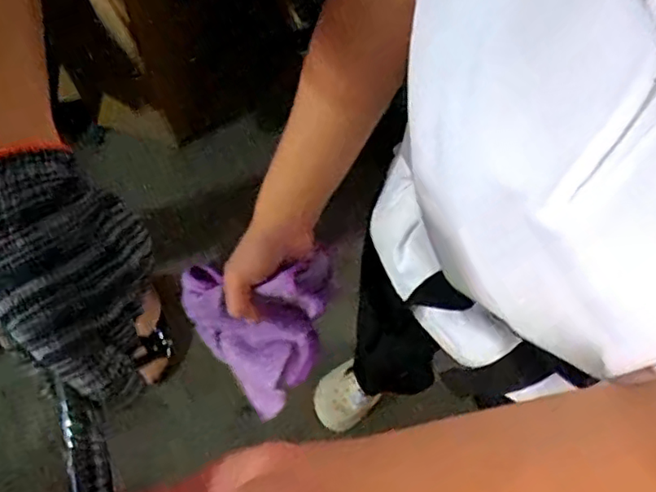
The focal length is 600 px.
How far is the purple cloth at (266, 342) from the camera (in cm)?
56.4
